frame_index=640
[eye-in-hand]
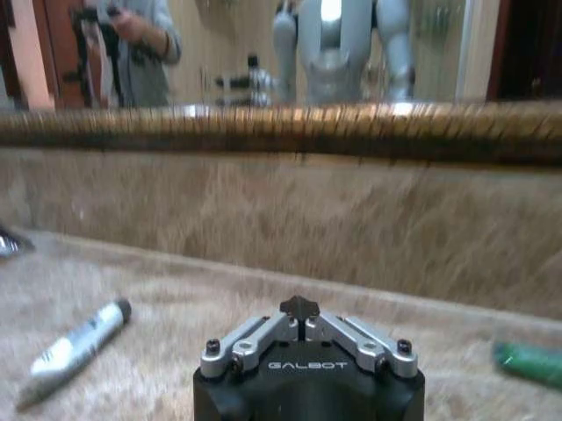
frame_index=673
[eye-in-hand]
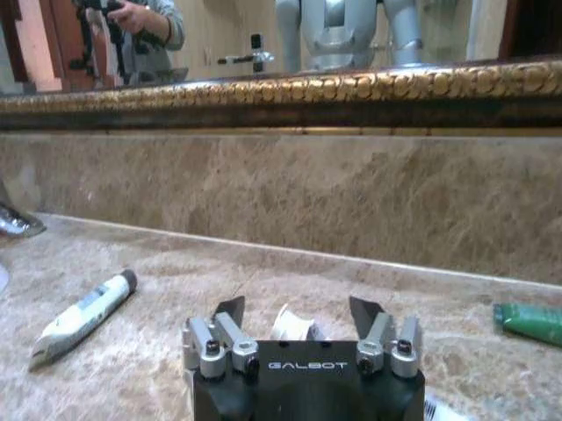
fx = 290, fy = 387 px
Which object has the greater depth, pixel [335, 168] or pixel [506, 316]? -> pixel [335, 168]
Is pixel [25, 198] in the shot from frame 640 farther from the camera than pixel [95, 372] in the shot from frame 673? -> yes
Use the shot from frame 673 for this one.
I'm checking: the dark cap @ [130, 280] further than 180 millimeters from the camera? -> yes
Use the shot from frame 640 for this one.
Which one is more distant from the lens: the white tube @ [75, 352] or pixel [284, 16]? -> pixel [284, 16]
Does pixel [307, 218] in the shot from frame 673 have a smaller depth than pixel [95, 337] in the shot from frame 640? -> no
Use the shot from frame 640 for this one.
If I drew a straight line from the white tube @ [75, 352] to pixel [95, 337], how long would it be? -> 22 millimeters
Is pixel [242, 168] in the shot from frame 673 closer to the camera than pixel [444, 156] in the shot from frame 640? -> no
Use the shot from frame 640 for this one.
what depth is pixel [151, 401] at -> 246 millimeters
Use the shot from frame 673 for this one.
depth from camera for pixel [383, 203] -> 357 millimeters
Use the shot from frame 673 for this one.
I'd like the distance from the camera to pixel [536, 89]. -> 273 millimeters
